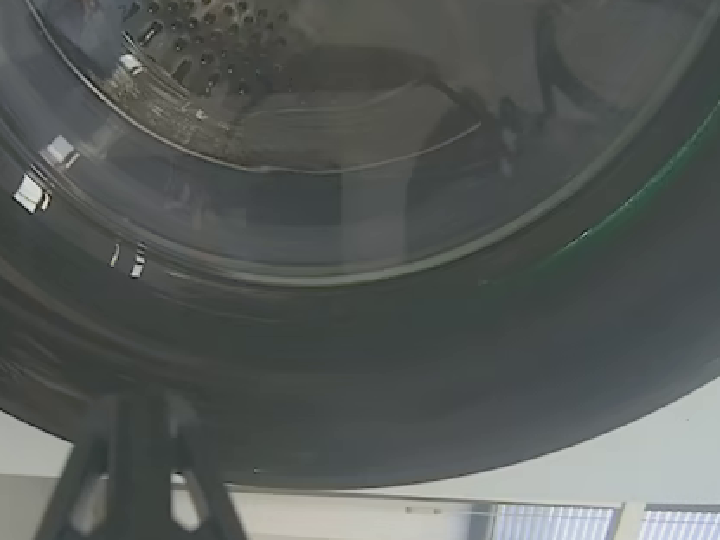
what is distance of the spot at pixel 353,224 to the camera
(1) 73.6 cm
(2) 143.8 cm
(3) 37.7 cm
3
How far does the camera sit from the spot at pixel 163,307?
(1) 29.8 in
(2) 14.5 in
2
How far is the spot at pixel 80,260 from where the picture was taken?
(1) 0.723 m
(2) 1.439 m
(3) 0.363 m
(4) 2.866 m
3
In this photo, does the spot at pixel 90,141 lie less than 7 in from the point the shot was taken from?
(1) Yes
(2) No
2
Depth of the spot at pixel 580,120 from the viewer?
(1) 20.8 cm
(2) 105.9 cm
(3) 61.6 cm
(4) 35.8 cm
4
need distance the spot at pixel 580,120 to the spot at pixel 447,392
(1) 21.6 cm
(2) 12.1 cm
2
